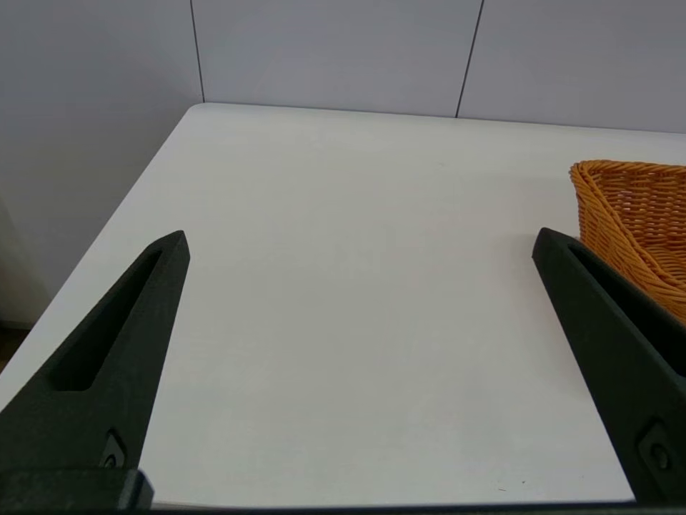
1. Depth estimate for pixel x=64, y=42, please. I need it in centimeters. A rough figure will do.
About 67 cm from the camera.
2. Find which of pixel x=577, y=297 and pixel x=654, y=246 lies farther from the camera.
The farther one is pixel x=654, y=246.
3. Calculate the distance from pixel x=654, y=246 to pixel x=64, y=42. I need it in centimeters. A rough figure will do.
Best guess: 82 cm.
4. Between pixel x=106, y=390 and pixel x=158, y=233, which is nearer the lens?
Should be pixel x=106, y=390.
